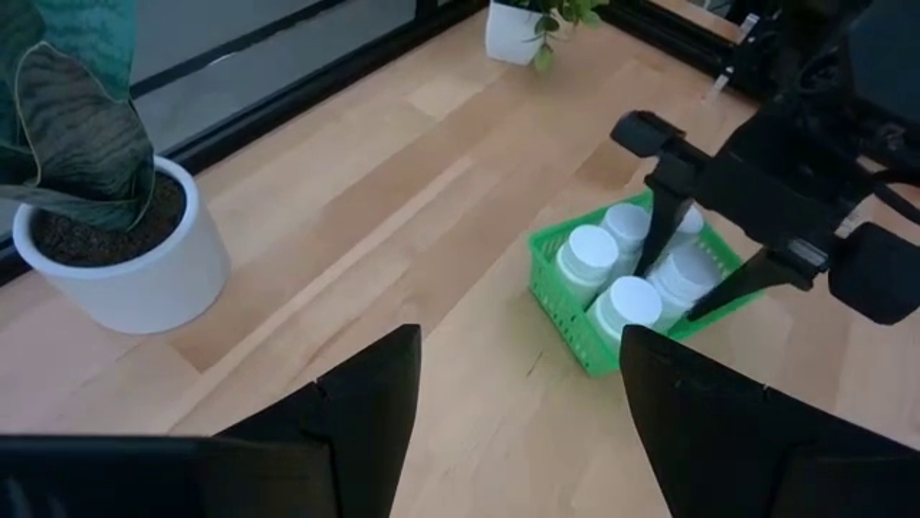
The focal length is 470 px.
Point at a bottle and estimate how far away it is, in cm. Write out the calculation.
Location: (585, 256)
Edge pixels: (566, 287), (606, 232)
Apparent size = √((606 - 566)² + (287 - 232)²) = 68 px
Actual size ≈ 4.7 cm
Distance from the camera = focal length × actual size / apparent size = 470 × 4.7 / 68 = 32.5 cm
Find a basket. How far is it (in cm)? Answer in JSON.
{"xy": [598, 359], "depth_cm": 32.3}
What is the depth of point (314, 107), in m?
0.464
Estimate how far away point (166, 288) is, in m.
0.284
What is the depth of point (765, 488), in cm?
5.8
